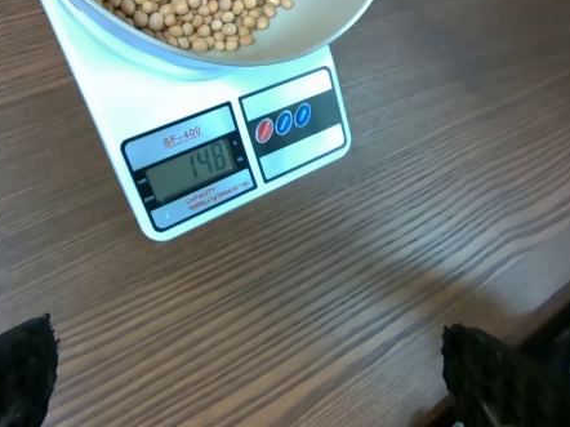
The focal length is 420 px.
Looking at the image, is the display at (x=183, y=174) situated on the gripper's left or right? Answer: left
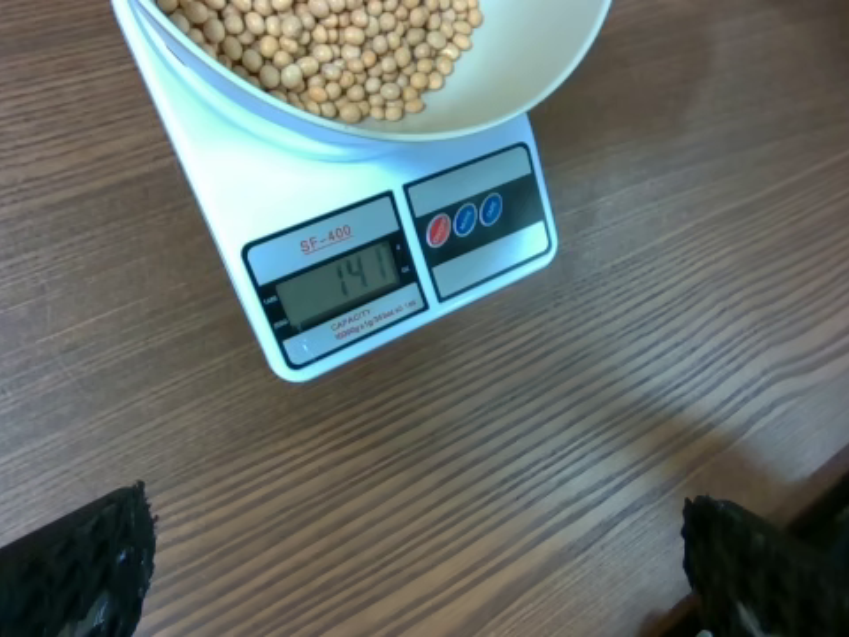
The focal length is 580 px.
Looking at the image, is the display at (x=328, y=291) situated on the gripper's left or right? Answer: left
